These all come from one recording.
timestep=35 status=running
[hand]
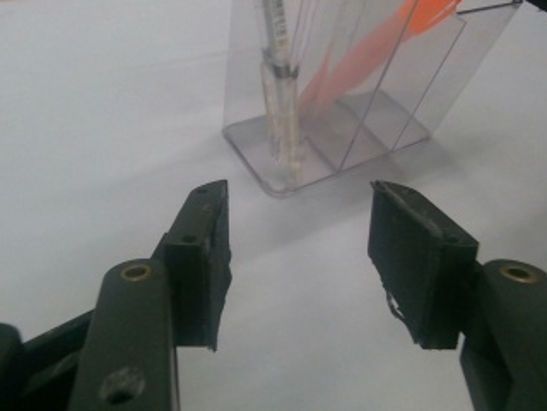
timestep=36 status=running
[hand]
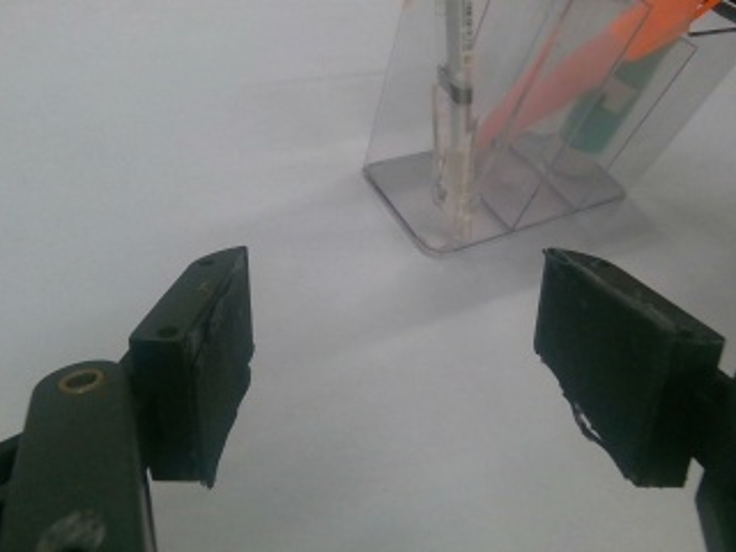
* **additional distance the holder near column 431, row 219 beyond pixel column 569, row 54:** 5.9cm
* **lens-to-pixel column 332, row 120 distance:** 24.5cm
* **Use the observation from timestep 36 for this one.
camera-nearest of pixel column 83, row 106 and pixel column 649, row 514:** pixel column 649, row 514
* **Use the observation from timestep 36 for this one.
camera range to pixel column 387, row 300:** 18.3cm
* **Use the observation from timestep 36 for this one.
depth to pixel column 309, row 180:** 21.5cm
